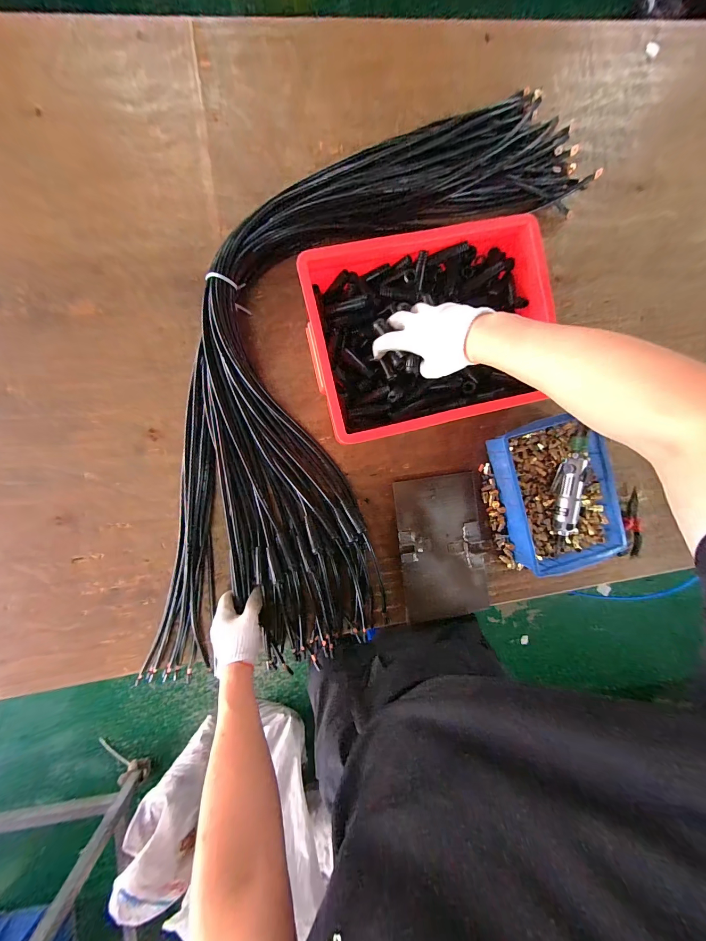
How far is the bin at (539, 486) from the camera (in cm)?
63.7
